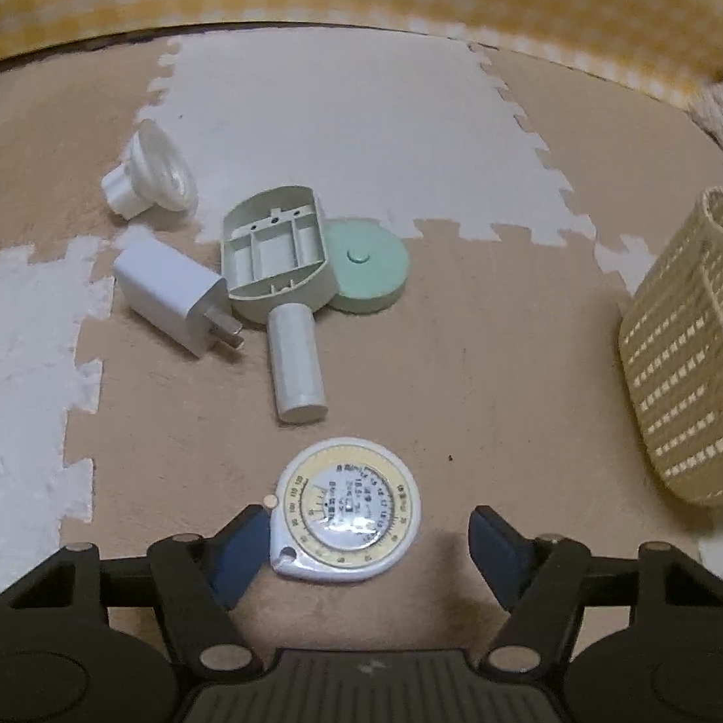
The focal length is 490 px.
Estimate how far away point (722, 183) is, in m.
0.38
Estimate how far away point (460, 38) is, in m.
0.39
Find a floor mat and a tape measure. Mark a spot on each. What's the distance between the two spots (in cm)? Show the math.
Floor mat: at (501, 350), depth ~ 22.9 cm
Tape measure: at (348, 510), depth ~ 16.9 cm
Offset in the image plane ~ 9.5 cm
Depth offset = 22.9 - 16.9 = 6.0 cm
Straight-line distance = sqrt(offset in the image plane**2 + depth offset**2) = sqrt(9.5**2 + 6.0**2) = 11.2 cm
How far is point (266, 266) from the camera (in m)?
0.20
